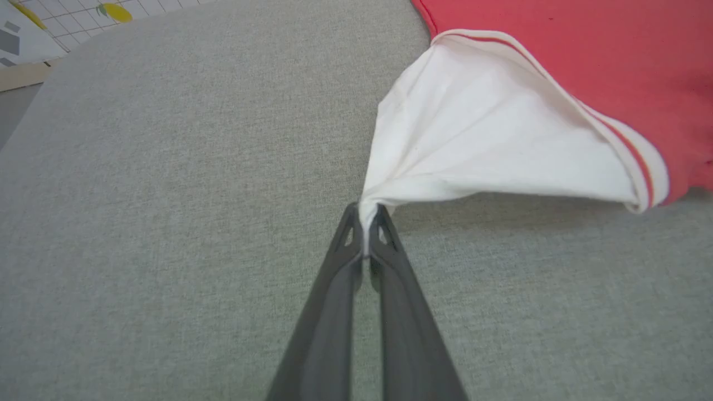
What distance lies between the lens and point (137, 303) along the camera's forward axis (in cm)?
14.1

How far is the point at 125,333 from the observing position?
0.135 metres

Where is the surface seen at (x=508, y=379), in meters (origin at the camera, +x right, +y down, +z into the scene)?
(0.068, 0.085, 0.116)

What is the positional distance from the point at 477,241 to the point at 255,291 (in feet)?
0.385

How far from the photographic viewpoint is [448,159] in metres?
0.128

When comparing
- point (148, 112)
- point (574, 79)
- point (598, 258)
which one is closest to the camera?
point (598, 258)

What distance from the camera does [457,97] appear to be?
0.498 ft

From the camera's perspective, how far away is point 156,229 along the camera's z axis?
158 millimetres

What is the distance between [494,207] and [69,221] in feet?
0.871

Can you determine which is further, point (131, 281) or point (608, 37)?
point (608, 37)

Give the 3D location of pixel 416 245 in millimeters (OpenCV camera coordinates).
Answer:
(32, 29, 141)

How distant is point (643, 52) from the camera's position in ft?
0.563

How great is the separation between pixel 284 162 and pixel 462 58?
13.2 cm

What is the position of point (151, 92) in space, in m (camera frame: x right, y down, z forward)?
(-0.168, -0.080, 0.217)

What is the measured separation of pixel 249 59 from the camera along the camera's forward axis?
0.220 m

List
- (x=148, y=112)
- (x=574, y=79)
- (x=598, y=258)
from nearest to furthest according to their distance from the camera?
(x=598, y=258) → (x=574, y=79) → (x=148, y=112)

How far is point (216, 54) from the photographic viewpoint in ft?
0.757

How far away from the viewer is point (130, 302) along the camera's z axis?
0.142 metres

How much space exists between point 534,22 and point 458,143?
0.152 m

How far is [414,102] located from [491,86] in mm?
47

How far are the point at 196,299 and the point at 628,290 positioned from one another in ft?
0.712

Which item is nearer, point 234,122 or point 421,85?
point 421,85

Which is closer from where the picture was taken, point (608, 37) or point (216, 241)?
point (216, 241)
